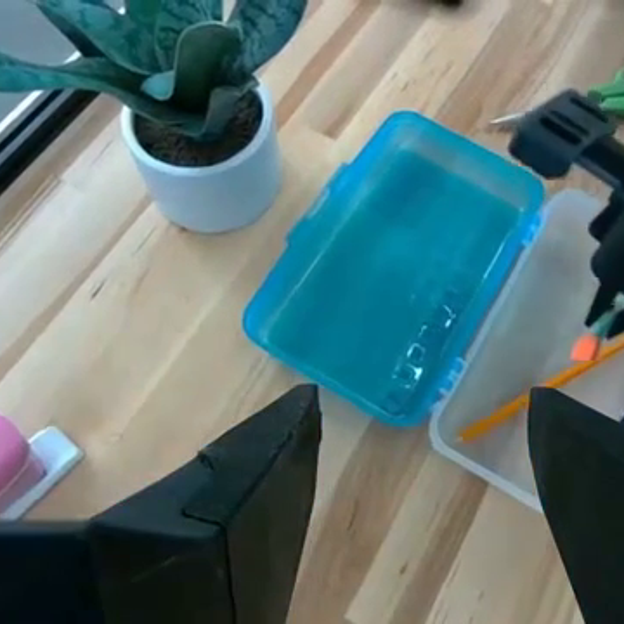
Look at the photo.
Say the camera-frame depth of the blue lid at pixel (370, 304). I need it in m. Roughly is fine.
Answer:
0.40 metres.
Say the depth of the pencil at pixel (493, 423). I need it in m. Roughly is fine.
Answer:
0.37 metres.
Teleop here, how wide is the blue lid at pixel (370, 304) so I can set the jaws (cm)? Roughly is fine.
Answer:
Something like 14 centimetres.
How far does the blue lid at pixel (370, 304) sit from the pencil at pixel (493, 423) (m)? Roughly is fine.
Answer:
Estimated: 0.12 metres.
